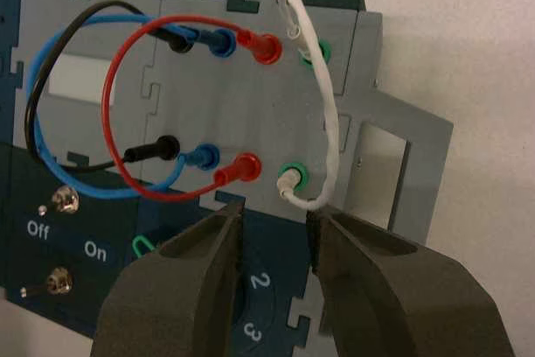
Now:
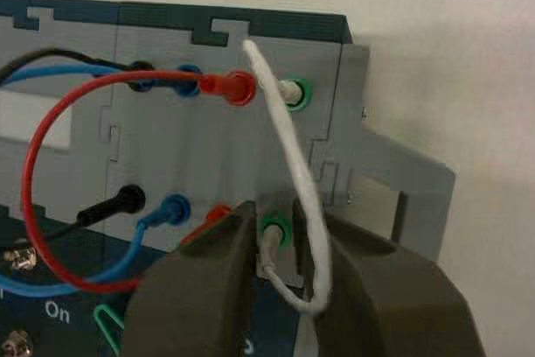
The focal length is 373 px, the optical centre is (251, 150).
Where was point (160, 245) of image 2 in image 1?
[189, 186]
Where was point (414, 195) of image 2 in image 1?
[417, 141]
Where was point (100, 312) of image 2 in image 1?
[138, 243]
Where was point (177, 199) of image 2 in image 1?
[209, 147]
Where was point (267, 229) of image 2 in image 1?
[285, 173]
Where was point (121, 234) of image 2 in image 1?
[155, 178]
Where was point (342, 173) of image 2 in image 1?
[354, 124]
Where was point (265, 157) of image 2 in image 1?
[287, 110]
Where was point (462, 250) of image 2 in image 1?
[463, 215]
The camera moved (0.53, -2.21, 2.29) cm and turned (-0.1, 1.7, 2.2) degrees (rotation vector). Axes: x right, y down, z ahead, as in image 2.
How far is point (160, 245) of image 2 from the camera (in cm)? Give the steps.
Match in image 1: (189, 186)
Lens distortion: small
Corrected for the turn = (189, 186) rotated by (0.1, -1.7, -2.2) degrees = (179, 188)
Parallax in y = 188 − 245 = -57 px
Pixels from centre = 188 − 150 = 38 px
Depth = (focal length × move down − pixels from centre × move ahead) ÷ parallax = (373 × (-2.21) − 38 × 2.29) ÷ (-57) = (-824.33 − 87.02) ÷ (-57) = -911.35 ÷ (-57) = 16.0 cm
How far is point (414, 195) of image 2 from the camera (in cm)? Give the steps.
Match in image 1: (417, 141)
Lens distortion: small
Corrected for the turn = (417, 141) rotated by (0.1, -1.7, -2.2) degrees = (403, 134)
Parallax in y = 134 − 195 = -61 px
Pixels from centre = 134 − 150 = -16 px
Depth = (focal length × move down − pixels from centre × move ahead) ÷ parallax = (373 × (-2.21) − (-16) × 2.29) ÷ (-61) = (-824.33 − (-36.64)) ÷ (-61) = -787.69 ÷ (-61) = 12.9 cm
